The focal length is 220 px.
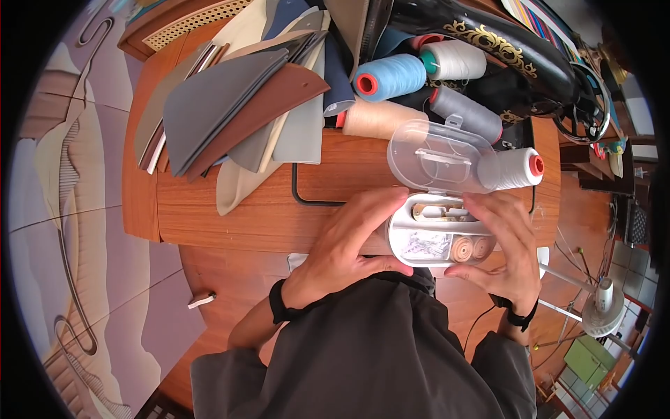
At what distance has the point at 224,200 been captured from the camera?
261mm

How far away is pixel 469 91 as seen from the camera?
245mm

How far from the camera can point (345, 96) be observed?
7.25 inches

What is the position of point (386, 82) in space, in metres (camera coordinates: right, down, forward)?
(0.048, -0.136, 0.177)

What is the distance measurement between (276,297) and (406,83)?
308mm

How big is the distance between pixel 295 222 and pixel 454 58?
1.030 feet

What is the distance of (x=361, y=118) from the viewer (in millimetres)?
213

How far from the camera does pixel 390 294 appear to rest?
37.5 centimetres

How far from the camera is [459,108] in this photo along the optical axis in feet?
0.71

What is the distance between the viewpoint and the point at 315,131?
0.20 metres

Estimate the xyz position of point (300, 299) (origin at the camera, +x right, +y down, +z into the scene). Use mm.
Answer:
(-45, 99, 250)

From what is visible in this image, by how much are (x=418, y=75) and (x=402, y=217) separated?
177 millimetres

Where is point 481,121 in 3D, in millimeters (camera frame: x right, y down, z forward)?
(190, -129, 213)

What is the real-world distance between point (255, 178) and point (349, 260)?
146 millimetres

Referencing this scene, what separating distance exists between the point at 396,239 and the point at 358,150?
0.430 ft

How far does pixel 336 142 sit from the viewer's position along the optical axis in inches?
10.53

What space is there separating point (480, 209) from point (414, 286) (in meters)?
0.33

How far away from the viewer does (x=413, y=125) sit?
22.0 cm
